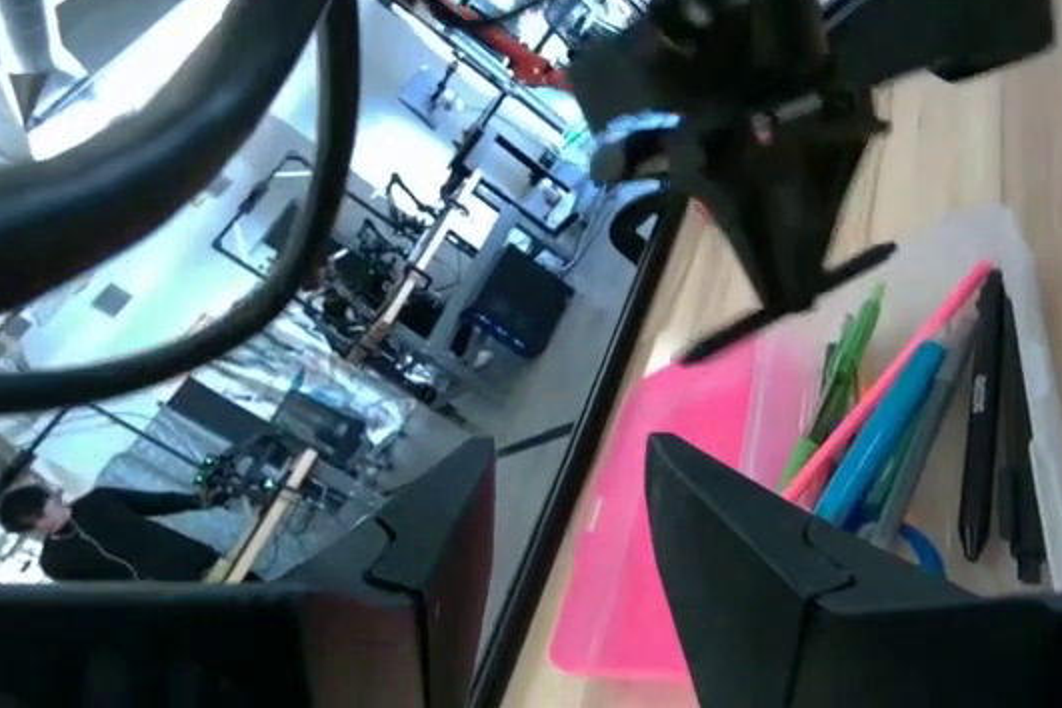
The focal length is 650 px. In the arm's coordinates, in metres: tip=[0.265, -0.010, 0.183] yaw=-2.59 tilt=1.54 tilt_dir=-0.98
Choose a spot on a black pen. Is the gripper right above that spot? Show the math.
Black pen: at (983, 417)
Where the gripper would land: below the image
Gap right in the image ~ 0.066 m
Gap up in the image ~ 0.140 m
Image right, in the arm's axes = (cos(yaw), sin(yaw)) = (cos(-2.59), sin(-2.59)) = (-0.852, -0.524)
Image up, in the arm's axes = (-sin(yaw), cos(yaw)) = (0.524, -0.852)
Move = gap right * image right + gap up * image up = 0.066 * (-0.852, -0.524) + 0.140 * (0.524, -0.852) = (0.017, -0.154) m
Target = tip + move = (0.265, -0.010) + (0.017, -0.154) = (0.282, -0.164) m
Length of the move = sqrt(0.017**2 + (-0.154)**2) = 0.155 m
Lined up (within 0.02 m)? 0.155 >= 0.02, so no
